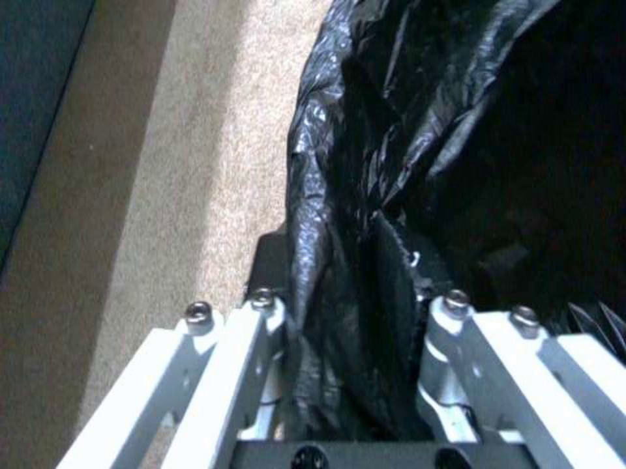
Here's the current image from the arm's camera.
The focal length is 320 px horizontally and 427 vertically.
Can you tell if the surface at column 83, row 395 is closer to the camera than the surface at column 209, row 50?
yep

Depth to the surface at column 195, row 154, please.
18.1 inches

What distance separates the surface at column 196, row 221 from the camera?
16.7 inches

